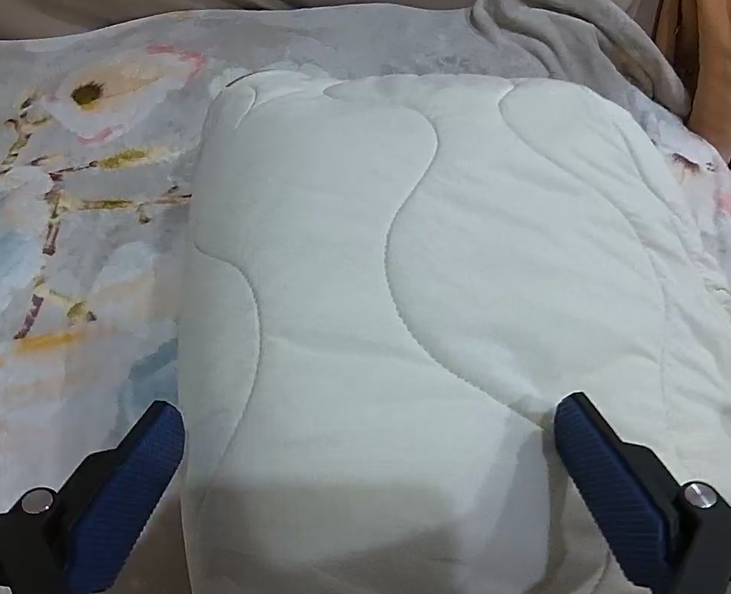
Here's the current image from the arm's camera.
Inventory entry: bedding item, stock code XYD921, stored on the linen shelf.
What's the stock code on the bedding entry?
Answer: XYD921
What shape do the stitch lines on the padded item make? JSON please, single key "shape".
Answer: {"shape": "wavy curves"}
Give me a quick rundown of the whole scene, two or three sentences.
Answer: A folded white quilt with wavy stitching lies on a grey floral-patterned cloth, with two blue-padded gripper fingers at the bottom of the view. A bunched grey cloth sits at the top right, next to some orange-brown fabric at the edge.
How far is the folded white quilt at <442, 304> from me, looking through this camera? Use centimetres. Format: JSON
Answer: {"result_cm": 12.8}
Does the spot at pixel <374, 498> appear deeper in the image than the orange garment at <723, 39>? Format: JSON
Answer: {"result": false}
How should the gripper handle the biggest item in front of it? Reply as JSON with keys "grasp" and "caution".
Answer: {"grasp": "pinch several layers together at a folded edge and lift slowly", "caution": "it is soft and may unfold or sag if only the top layer is held"}
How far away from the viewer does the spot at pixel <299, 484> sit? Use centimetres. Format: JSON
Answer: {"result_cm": 10.5}
